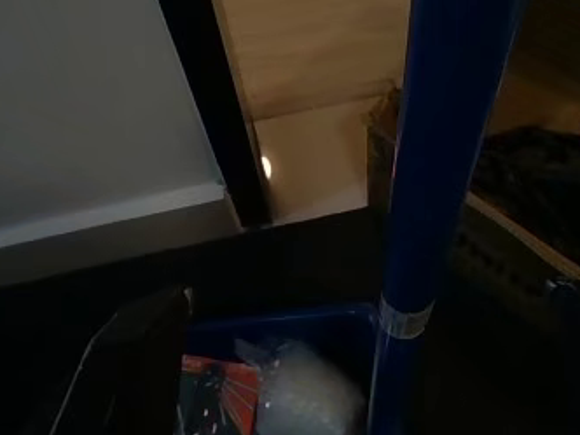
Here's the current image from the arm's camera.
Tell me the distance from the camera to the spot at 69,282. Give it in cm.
Around 73.1cm.
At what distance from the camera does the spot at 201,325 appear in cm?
Around 64.3cm.
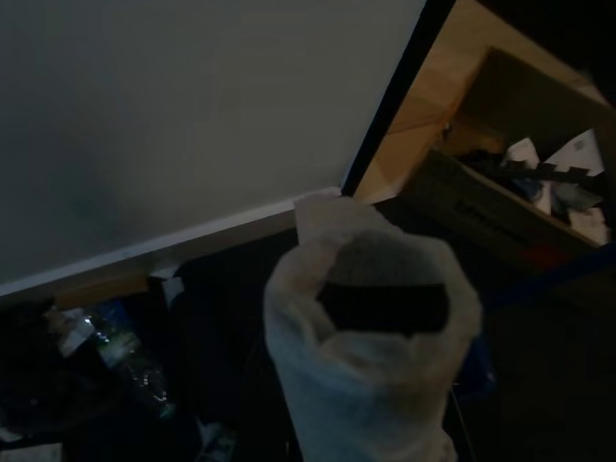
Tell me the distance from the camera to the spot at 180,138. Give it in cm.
Around 40.3cm.
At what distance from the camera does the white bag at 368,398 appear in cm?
Around 10.0cm.
